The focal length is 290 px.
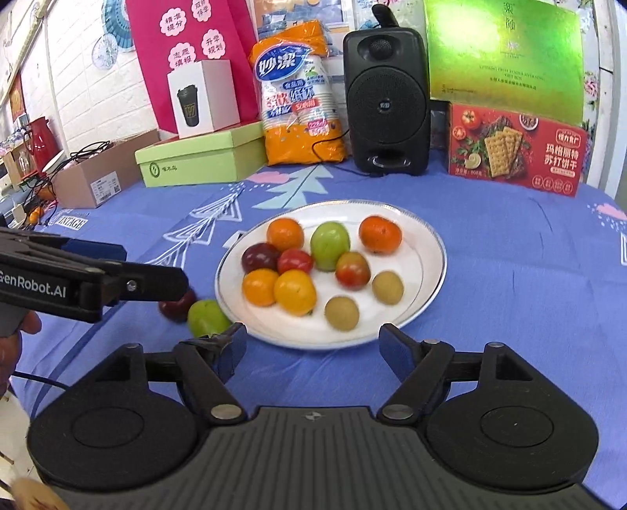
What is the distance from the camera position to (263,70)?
42.6cm

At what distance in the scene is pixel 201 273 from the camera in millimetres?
289

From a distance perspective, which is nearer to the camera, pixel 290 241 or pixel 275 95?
pixel 290 241

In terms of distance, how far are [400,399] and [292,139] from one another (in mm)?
472

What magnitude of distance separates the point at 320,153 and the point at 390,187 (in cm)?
15.0

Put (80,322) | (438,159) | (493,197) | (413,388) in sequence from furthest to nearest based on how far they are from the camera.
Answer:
1. (438,159)
2. (493,197)
3. (80,322)
4. (413,388)

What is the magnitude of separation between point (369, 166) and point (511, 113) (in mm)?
233

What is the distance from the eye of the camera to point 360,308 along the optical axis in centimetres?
22.4

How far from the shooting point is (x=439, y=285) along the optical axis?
0.635 feet

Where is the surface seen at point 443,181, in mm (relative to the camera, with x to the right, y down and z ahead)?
(183, -104, 377)

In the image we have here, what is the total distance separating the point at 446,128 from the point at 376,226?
10.74 inches

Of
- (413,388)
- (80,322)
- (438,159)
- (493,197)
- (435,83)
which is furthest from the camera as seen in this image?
(438,159)

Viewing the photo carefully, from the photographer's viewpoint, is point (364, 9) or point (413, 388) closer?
point (413, 388)

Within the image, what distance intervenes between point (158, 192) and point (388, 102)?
456 mm

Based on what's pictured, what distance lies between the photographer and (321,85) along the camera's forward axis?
1.425 feet

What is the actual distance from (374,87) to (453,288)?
29.5 cm

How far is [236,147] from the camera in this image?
1.465 ft

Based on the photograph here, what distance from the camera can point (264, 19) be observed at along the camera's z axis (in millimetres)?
431

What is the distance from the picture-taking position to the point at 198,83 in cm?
43.6

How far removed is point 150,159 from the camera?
52.0 centimetres

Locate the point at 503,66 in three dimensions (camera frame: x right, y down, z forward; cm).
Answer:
(28.2, -28.1, 29.8)

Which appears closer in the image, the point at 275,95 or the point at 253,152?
the point at 275,95

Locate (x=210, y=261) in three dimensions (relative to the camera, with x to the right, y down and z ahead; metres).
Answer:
(-0.113, 0.007, 0.304)
